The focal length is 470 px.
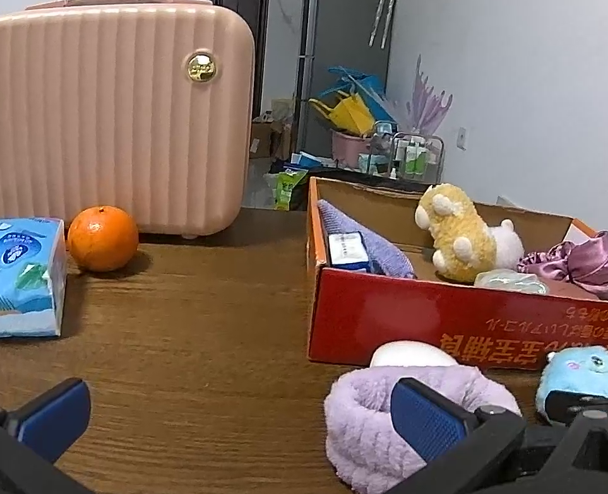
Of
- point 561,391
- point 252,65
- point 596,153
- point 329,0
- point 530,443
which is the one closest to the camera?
point 530,443

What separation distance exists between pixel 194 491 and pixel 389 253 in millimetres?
220

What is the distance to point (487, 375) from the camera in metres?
0.32

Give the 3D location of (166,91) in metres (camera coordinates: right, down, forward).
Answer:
(-0.121, -0.143, 0.399)

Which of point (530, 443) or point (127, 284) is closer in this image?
point (530, 443)

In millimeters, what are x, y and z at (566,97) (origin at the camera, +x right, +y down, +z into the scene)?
(771, -433, 1172)

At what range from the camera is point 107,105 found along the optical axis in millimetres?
394

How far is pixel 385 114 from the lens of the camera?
2.35 metres

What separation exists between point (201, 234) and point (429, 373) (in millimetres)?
295

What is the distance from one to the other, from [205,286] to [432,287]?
0.19m

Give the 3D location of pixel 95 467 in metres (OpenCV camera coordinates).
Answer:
(-0.101, 0.110, 0.200)

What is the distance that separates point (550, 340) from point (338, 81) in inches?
105.69

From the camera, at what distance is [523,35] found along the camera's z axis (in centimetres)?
137.0

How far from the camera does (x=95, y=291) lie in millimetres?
358

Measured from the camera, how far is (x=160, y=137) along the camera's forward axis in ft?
1.36

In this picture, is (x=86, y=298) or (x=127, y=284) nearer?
(x=86, y=298)

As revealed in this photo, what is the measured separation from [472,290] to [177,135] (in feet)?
0.95

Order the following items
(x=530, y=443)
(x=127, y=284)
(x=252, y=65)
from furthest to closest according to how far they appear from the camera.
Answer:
(x=252, y=65) → (x=127, y=284) → (x=530, y=443)

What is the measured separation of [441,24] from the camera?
2046 millimetres

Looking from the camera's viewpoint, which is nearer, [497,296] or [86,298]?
[497,296]

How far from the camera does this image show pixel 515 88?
4.748 feet

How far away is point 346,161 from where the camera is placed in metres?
2.75

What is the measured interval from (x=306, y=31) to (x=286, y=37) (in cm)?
171.5
